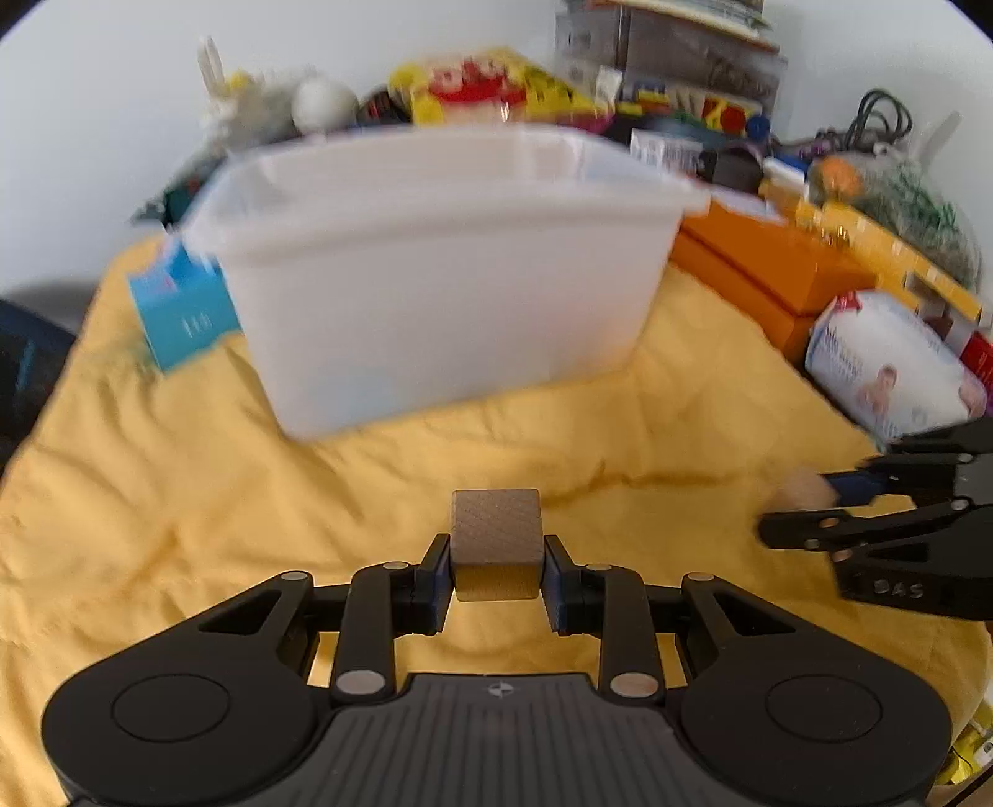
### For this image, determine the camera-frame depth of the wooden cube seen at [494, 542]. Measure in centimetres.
Estimated at 12.5 centimetres.

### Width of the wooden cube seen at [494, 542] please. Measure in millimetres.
I'd put it at 26 millimetres.

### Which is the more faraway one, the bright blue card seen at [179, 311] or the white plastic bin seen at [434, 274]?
The farther one is the bright blue card.

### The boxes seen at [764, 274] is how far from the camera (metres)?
Estimated at 0.342 metres.

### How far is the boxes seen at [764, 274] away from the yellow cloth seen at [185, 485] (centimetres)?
About 46.3 centimetres apart.

